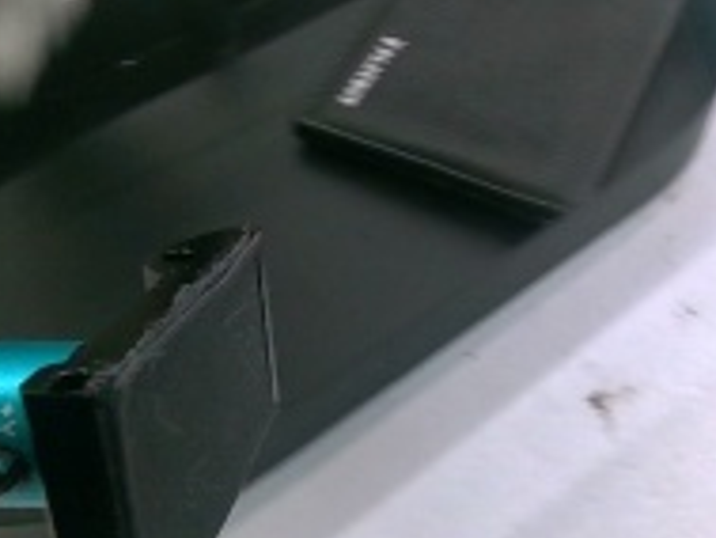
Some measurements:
### distance the surface at (24, 464) and the wallet at (501, 54)
[centimeters] Roughly is fine. Digits only.
22

### What's the range from the camera to the surface at (566, 28) in centimeters? Roughly is fine. Digits only.
27

### If I drew a straight line from the surface at (39, 236) to the surface at (467, 1), how long would it be in centimeters? Roughly is fine. Digits only.
16

### Find the depth of the wallet at (501, 54). [centimeters] Roughly is fine. Digits only.
27

### What's the depth to the surface at (619, 145) in centimeters? Roughly is fine. Digits only.
25

